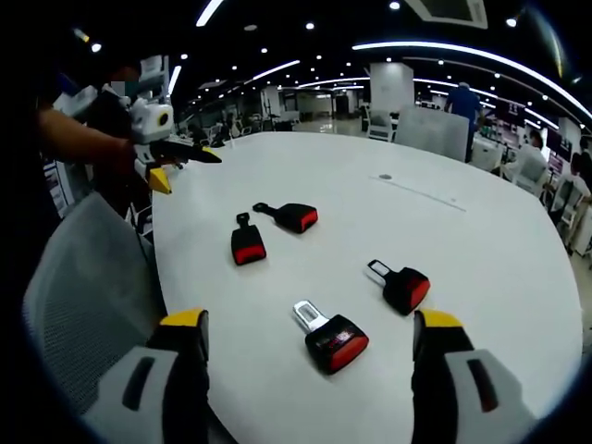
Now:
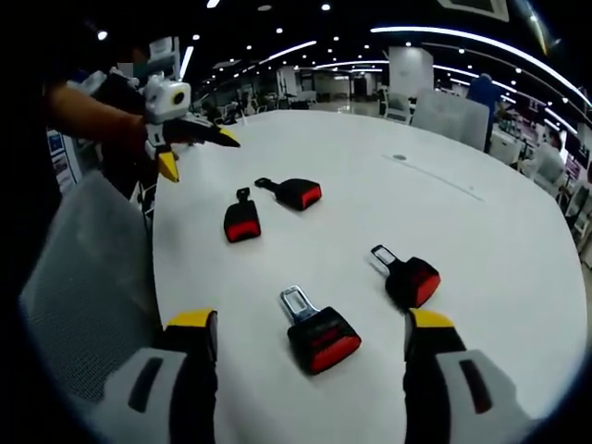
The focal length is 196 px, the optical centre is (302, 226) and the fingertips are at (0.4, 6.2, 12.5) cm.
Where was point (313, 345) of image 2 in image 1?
[329, 348]
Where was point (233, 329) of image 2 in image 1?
[251, 342]
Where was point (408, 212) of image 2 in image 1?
[396, 228]
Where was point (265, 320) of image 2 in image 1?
[280, 332]
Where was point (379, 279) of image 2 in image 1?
[377, 289]
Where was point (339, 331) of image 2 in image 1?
[349, 334]
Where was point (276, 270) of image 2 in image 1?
[284, 289]
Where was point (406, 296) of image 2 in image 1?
[402, 302]
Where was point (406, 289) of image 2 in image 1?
[402, 296]
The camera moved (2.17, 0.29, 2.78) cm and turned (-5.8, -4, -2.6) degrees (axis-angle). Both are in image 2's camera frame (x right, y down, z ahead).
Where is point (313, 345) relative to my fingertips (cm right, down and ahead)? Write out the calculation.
Match in image 1: (329, 348)
Lens distortion: too large to triangulate
Depth by eye ≈ 12.7 cm
Right of the camera ≈ 0.8 cm
Down from the camera ≈ 8.9 cm
Offset = (right, down, depth) − fingertips = (0.8, 8.9, 12.7) − (0.4, 6.2, 12.5) = (0.4, 2.7, 0.2) cm
Between the fingers? no
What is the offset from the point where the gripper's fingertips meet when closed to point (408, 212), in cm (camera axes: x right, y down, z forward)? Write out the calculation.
Match in image 1: (396, 228)
Lens distortion: too large to triangulate
Depth by eye ≈ 28.2 cm
Right of the camera ≈ 17.0 cm
Down from the camera ≈ -2.4 cm
Offset = (right, down, depth) − fingertips = (17.0, -2.4, 28.2) − (0.4, 6.2, 12.5) = (16.6, -8.6, 15.7) cm
Between the fingers? no
